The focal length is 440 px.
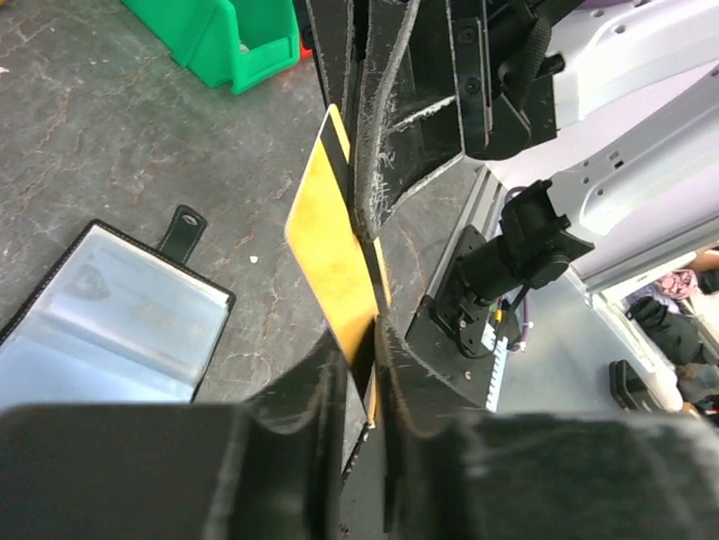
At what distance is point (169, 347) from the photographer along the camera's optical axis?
26.5 cm

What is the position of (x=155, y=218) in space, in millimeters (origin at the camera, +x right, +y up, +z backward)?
(-148, 37, -309)

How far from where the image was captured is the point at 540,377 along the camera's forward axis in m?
0.550

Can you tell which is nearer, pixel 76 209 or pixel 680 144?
pixel 76 209

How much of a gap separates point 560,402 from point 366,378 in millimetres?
503

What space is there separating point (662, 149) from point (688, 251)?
1.492 feet

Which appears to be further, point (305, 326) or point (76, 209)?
point (305, 326)

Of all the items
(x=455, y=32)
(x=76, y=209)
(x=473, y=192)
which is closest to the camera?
(x=455, y=32)

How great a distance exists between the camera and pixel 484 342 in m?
0.494

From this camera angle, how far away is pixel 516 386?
504 mm

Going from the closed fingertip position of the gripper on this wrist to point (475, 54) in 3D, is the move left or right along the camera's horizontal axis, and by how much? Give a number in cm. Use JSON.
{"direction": "right", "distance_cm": 4.4}

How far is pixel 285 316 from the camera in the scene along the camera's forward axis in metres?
0.342

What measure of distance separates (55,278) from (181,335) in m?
0.075

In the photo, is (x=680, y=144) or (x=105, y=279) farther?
(x=680, y=144)

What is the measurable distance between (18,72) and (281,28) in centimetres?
24.4

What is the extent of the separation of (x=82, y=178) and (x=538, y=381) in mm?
514

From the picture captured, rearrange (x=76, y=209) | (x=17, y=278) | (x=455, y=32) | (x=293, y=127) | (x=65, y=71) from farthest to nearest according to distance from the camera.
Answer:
(x=293, y=127)
(x=65, y=71)
(x=76, y=209)
(x=17, y=278)
(x=455, y=32)

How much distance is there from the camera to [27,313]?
0.740 ft

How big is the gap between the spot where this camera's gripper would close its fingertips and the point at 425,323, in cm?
30.9

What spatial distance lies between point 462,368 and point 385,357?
364 mm

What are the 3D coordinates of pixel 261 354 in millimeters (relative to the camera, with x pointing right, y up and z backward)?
(-75, -59, -313)

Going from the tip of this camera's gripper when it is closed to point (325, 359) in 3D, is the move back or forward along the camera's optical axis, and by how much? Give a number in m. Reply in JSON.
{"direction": "back", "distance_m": 0.044}

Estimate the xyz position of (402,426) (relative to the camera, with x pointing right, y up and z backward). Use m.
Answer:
(0.005, -0.021, -0.060)

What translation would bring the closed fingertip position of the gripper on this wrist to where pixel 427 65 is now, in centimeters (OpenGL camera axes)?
(2.5, 9.7, -1.7)

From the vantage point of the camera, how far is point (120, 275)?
0.266m

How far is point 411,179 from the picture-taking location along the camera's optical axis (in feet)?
0.511

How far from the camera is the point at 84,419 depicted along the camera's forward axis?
0.033 metres
